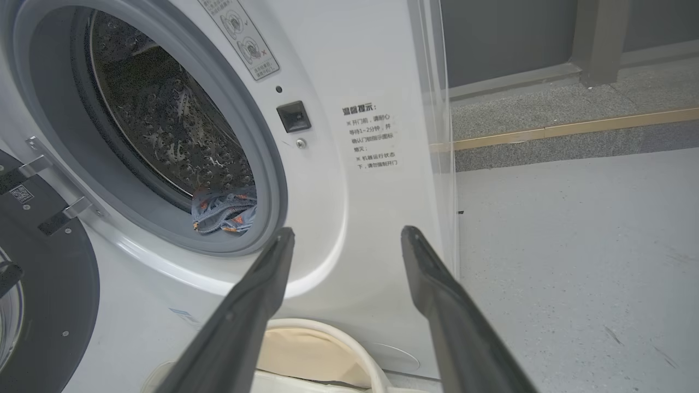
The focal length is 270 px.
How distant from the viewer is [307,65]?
7.09 inches

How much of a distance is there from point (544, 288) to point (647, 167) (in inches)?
21.87

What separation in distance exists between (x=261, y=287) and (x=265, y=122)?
201 millimetres

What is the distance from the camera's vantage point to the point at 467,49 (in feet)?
3.545

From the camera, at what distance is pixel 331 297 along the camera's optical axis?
1.218 ft

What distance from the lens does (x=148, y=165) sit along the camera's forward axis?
479 millimetres

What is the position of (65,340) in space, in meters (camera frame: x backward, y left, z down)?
(-0.406, 0.452, 0.198)

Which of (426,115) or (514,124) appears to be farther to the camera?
(514,124)

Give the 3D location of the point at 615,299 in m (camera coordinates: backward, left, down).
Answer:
(-0.516, -0.534, 0.167)

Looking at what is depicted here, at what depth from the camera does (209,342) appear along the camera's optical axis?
6.5 cm

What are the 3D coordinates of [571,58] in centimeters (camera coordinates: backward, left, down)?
(-100.2, -86.0, -61.0)

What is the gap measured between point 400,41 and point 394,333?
36.7 centimetres

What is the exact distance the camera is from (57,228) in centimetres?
40.2

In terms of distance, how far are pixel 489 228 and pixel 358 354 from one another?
0.569 m

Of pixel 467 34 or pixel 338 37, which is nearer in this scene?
pixel 338 37

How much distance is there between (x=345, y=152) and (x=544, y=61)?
1.264 m

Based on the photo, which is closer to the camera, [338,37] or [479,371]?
[479,371]

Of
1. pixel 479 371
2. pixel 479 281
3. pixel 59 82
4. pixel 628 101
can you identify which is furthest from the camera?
pixel 628 101

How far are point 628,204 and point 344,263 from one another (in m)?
0.818

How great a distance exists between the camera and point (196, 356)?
61mm

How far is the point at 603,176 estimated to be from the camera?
29.99 inches

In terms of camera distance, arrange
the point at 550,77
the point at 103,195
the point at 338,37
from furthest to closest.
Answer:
the point at 550,77 → the point at 103,195 → the point at 338,37

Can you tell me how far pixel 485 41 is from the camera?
3.429 feet
